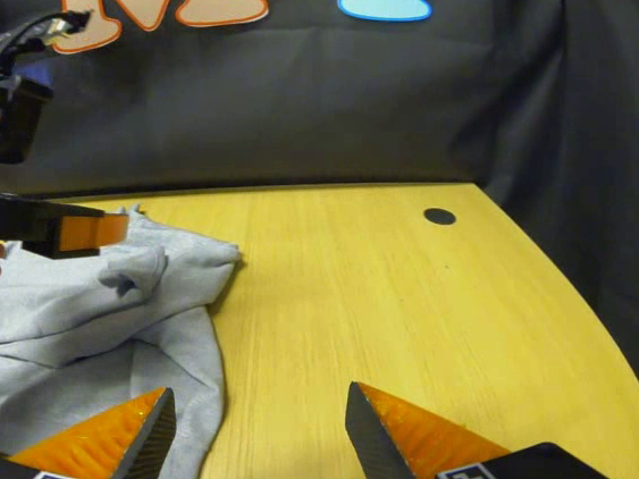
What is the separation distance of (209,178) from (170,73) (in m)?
0.235

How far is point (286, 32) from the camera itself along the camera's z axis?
1.680ft

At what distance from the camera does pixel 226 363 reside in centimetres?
33.1

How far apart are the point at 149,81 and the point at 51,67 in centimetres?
19.7

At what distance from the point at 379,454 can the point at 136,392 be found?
265 millimetres

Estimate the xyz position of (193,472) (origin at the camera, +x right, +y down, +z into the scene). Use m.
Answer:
(-0.087, 0.206, 0.216)

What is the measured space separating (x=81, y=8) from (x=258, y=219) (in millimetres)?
526

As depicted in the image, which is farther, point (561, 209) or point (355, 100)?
point (561, 209)

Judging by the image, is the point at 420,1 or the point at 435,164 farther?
the point at 435,164

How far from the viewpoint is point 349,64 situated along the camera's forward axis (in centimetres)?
55.7

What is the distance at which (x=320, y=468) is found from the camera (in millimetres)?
239

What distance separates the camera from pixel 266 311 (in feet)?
1.316

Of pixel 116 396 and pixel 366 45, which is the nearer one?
pixel 116 396

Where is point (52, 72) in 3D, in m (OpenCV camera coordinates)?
(-0.455, -0.347, 0.453)

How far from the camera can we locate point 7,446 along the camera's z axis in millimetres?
186

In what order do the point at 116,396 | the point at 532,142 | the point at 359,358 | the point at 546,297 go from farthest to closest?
the point at 532,142 → the point at 546,297 → the point at 359,358 → the point at 116,396

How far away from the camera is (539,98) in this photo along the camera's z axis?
24.71 inches

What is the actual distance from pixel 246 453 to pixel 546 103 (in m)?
0.859

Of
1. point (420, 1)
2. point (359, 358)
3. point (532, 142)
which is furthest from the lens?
point (532, 142)

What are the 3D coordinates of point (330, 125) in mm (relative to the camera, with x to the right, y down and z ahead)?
(26, -228, 619)

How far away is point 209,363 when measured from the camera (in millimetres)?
315

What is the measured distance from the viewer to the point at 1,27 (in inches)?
13.79

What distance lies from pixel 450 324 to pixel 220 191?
0.490 metres
